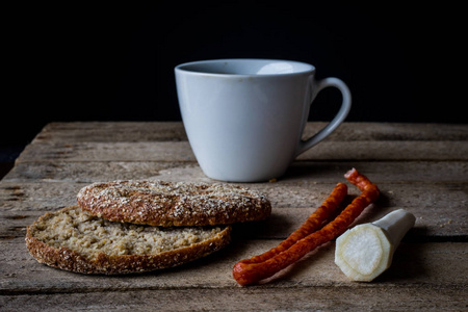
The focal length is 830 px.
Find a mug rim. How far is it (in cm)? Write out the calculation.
Location: (253, 60)
Edge pixels: (175, 67), (314, 68)
Span in pixels = sqrt((314 - 175)^2 + (68 - 67)^2) = 139 px
Physical span: about 9.7 cm
Depth = focal length * physical span / span in pixels = 830 * 9.7 / 139 = 57.9 cm
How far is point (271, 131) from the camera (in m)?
0.543
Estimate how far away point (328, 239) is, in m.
0.447
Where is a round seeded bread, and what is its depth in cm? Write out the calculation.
Location: (115, 243)
Edge pixels: (26, 241), (224, 245)
Span in pixels = sqrt((224 - 26)^2 + (245 - 241)^2) = 198 px
Physical span: about 10.1 cm
Depth = focal length * physical span / span in pixels = 830 * 10.1 / 198 = 42.3 cm
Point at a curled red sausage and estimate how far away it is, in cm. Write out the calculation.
Location: (309, 240)
Edge pixels: (240, 284), (378, 188)
Span in pixels = sqrt((378 - 240)^2 + (284 - 188)^2) = 168 px
Physical span: about 8.6 cm
Depth = focal length * physical span / span in pixels = 830 * 8.6 / 168 = 42.5 cm
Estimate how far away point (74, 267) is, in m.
0.410
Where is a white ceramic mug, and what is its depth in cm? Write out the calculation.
Location: (250, 113)
Edge pixels: (183, 118), (349, 107)
Span in pixels = sqrt((349 - 183)^2 + (118 - 107)^2) = 166 px
Physical span: about 10.9 cm
Depth = focal length * physical span / span in pixels = 830 * 10.9 / 166 = 54.5 cm
